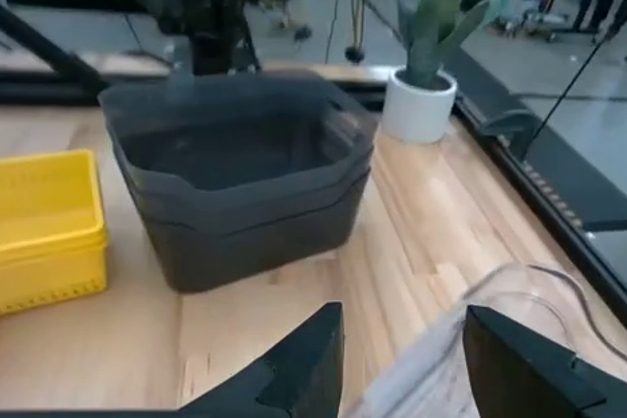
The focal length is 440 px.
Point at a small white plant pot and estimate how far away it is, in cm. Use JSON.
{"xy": [417, 107], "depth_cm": 57.0}
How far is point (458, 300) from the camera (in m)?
0.394
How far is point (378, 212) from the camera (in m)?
0.480
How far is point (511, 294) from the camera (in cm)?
41.0
